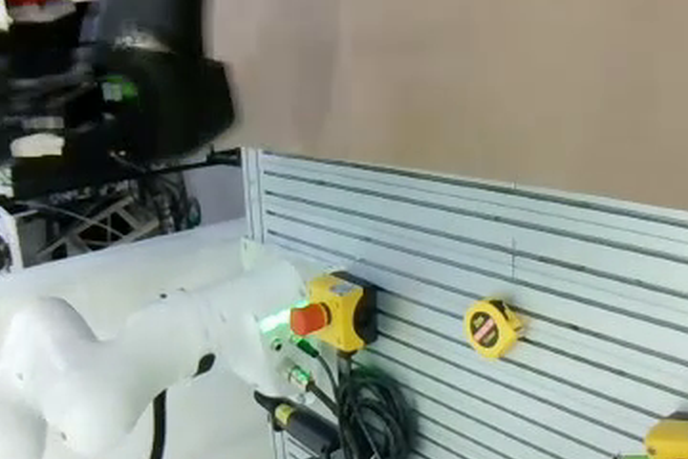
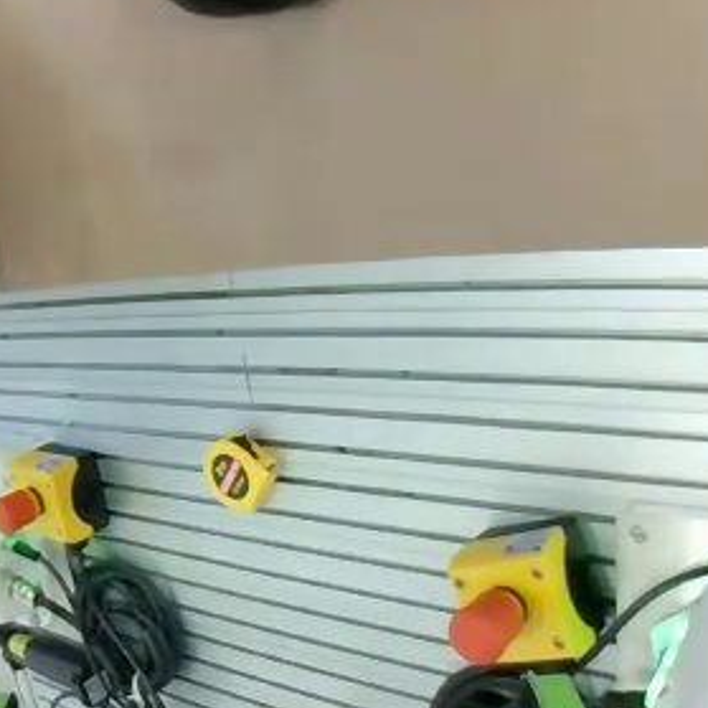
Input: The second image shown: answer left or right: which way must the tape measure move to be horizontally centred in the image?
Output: right
